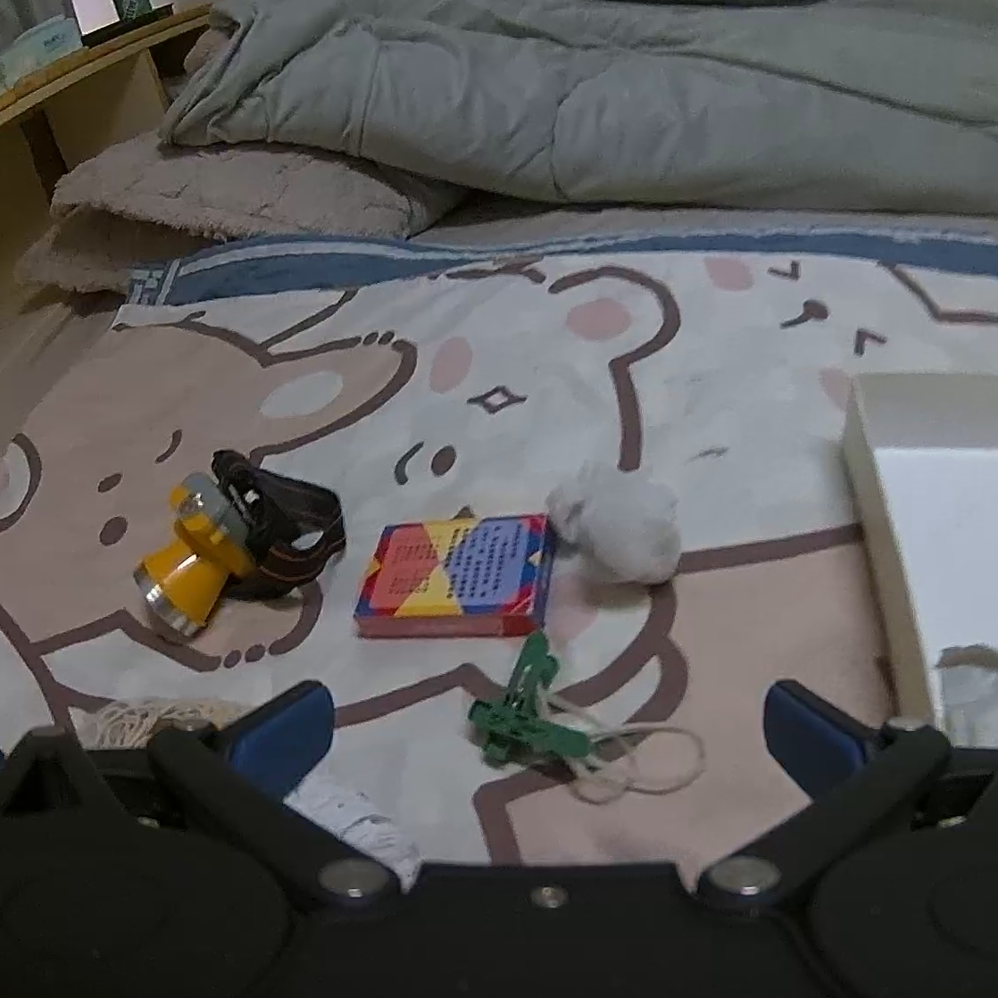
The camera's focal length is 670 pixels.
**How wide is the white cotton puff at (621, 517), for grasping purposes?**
Roughly 46 millimetres.

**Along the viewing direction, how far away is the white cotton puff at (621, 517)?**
280 millimetres.

